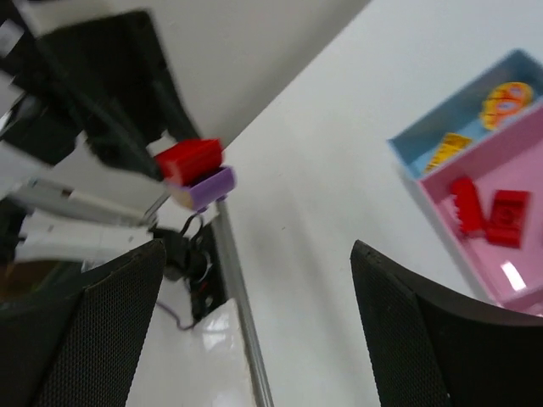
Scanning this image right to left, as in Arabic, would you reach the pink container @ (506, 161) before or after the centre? before
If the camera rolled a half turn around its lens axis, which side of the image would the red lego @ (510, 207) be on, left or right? left
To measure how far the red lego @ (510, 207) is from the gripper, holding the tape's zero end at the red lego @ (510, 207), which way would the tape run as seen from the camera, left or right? left
